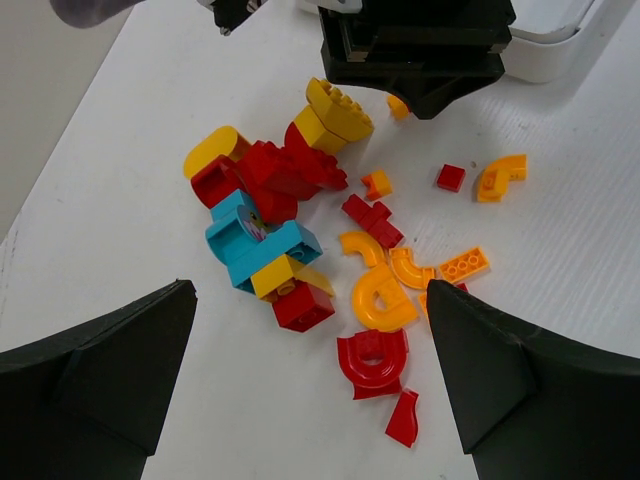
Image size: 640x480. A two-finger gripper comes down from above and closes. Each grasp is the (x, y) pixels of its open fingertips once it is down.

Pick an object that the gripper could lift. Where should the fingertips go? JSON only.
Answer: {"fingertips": [[423, 205], [479, 153]]}

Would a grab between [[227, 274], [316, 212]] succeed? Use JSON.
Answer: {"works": true}

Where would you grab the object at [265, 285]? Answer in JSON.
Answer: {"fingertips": [[242, 303], [306, 208]]}

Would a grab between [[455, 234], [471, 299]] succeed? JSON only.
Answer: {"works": true}

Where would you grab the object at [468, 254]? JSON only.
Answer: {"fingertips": [[450, 244], [477, 292]]}

